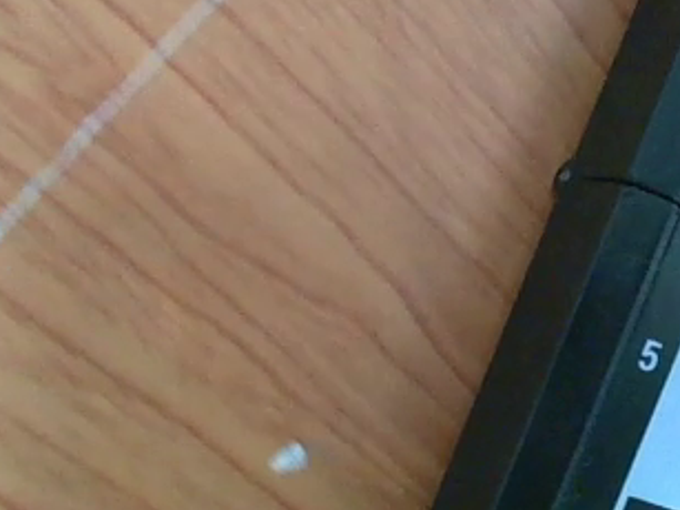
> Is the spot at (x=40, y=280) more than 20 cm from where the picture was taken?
No
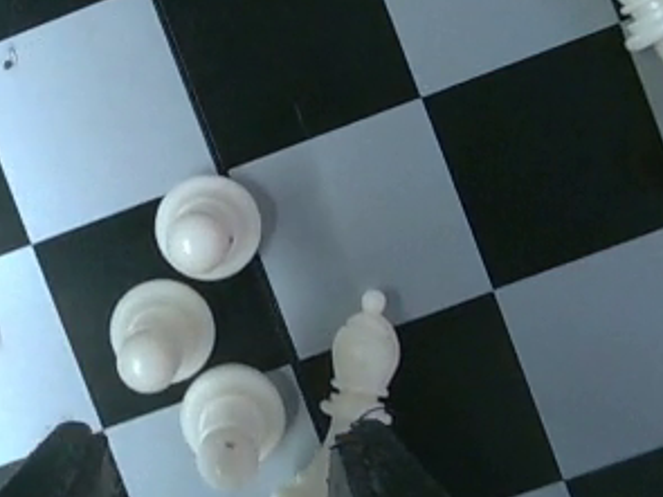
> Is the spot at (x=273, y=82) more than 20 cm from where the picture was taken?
No
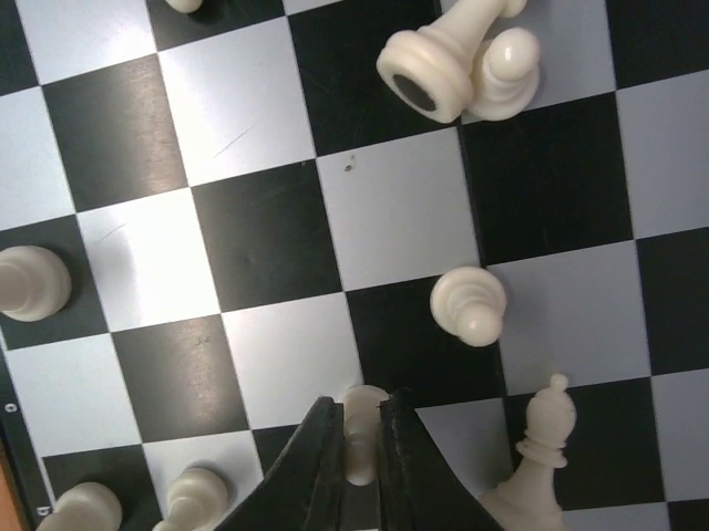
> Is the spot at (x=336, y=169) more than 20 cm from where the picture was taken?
No
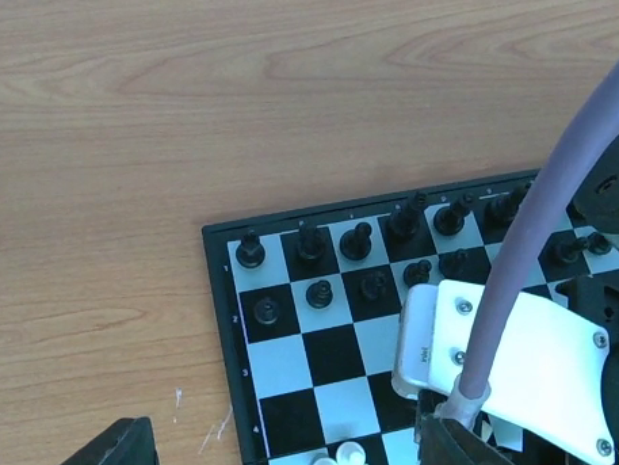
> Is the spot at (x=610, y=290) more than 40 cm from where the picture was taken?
No
